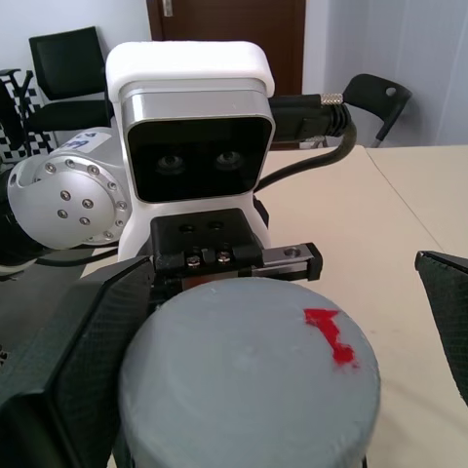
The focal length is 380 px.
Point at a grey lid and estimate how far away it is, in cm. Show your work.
Location: (234, 384)
Endpoints: (121, 372), (377, 372)
Apparent span = 377 - 121 = 256 px
Physical span ~ 4.8 cm
Depth = focal length * physical span / apparent span = 380 * 4.8 / 256 = 7.1 cm
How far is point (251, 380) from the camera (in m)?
0.068
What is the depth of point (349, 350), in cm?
7.4
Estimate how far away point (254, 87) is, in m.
0.112
